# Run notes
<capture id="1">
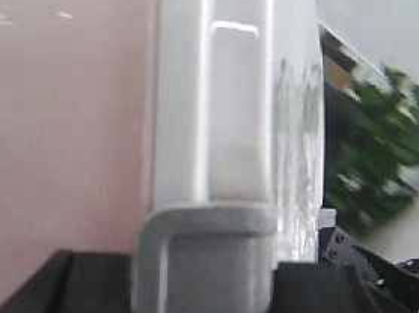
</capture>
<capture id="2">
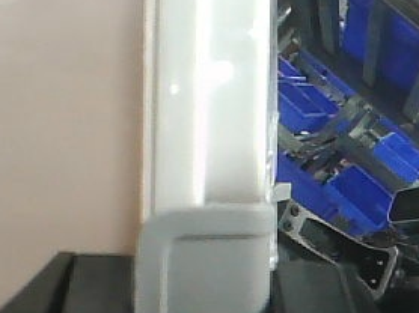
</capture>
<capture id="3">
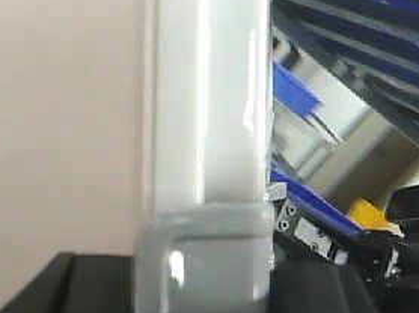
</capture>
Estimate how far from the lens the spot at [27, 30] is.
~13.8cm

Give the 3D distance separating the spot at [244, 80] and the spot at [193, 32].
~1.0cm

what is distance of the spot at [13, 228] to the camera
~14.0cm

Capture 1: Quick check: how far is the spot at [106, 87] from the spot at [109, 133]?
~0.8cm

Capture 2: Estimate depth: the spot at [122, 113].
~12.4cm

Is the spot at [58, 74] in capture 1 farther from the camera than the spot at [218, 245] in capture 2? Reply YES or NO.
YES

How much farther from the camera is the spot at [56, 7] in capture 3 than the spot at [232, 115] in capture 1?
3.1cm

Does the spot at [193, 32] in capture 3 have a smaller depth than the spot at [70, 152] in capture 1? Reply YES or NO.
YES

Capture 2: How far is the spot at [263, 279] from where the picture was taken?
~10.0cm

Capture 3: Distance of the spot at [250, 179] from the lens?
~10.1cm

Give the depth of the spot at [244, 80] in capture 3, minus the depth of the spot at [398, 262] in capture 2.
-32.0cm

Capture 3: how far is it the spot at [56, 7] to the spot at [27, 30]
~0.7cm

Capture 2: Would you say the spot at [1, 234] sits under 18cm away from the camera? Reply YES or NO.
YES

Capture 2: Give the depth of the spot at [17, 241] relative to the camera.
~12.9cm

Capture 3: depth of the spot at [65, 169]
~13.8cm

